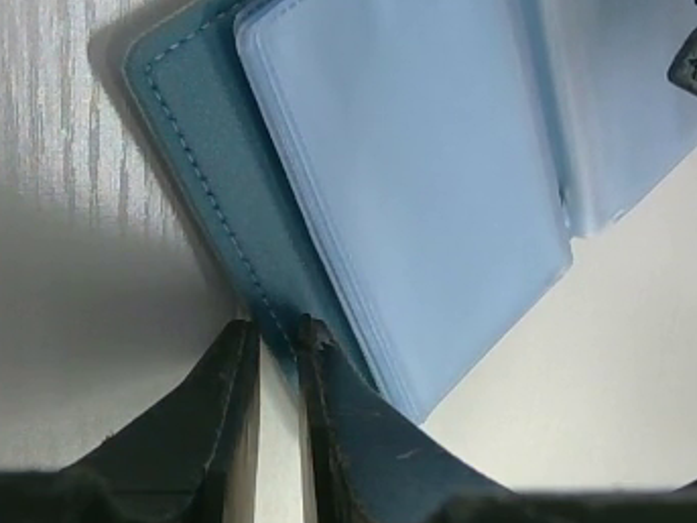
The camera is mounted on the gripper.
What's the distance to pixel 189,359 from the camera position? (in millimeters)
144

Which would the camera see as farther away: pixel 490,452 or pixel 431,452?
pixel 490,452

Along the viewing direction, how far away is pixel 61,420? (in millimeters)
131

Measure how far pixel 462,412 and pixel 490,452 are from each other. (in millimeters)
22

